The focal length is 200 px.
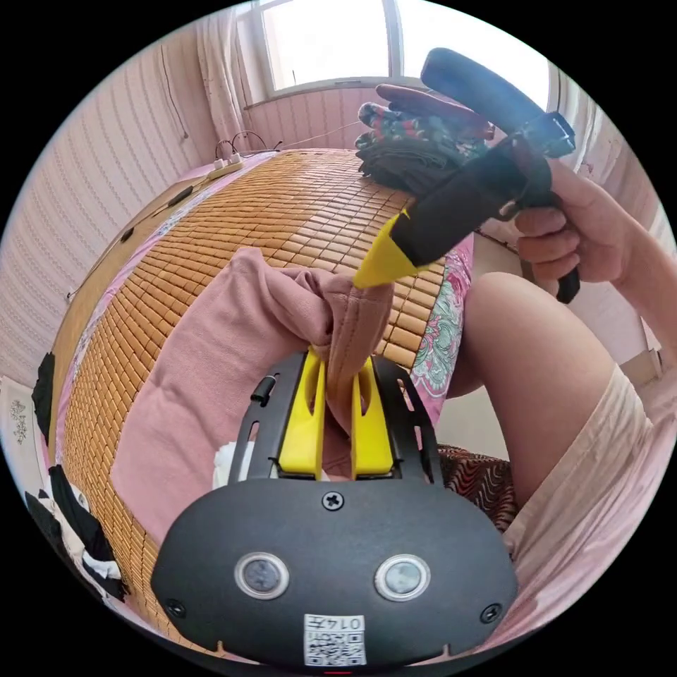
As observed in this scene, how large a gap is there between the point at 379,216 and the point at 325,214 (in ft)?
0.34

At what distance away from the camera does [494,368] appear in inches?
8.11

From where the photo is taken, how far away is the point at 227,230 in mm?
361

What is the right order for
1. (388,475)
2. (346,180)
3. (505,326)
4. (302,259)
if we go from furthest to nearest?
(346,180), (302,259), (505,326), (388,475)

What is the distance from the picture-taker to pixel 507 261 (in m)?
0.93

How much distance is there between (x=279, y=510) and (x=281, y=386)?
55 millimetres

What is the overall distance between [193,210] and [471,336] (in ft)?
2.82

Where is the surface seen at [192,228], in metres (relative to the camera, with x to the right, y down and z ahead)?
(-0.423, -0.334, 0.405)

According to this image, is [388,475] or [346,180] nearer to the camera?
[388,475]

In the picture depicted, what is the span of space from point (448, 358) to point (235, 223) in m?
0.51

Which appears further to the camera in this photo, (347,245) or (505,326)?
(347,245)

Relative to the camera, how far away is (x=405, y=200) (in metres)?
0.35

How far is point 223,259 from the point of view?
310 millimetres

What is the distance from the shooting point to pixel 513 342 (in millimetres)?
184

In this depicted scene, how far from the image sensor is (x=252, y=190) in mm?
459

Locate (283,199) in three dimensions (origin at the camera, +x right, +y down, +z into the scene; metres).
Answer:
(-0.143, -0.359, 0.398)

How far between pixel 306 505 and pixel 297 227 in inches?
15.56

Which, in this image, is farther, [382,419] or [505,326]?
[505,326]

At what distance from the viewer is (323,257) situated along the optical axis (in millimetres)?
283

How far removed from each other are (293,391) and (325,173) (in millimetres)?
655

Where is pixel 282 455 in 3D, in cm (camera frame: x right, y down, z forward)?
(-2.1, 3.9, 6.3)

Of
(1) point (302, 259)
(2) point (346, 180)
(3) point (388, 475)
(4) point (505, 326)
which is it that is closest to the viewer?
(3) point (388, 475)

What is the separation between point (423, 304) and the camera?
24.3 centimetres
